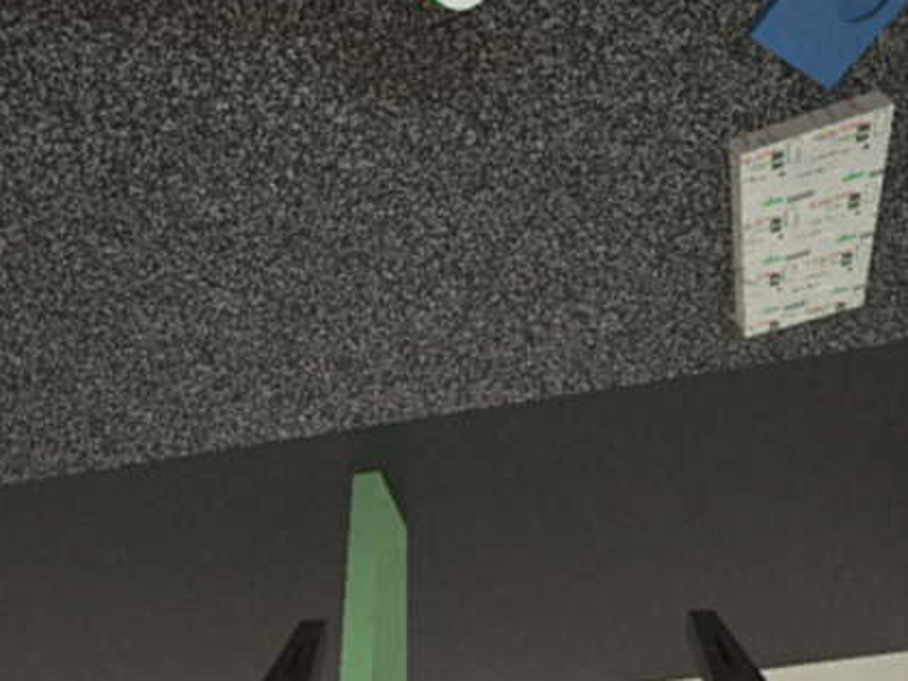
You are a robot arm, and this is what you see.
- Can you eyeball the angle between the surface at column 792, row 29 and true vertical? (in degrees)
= 90
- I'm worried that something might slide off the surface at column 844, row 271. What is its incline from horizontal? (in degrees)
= 0
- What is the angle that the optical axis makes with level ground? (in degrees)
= 47
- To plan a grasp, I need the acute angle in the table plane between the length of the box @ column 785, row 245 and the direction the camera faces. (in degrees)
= 17
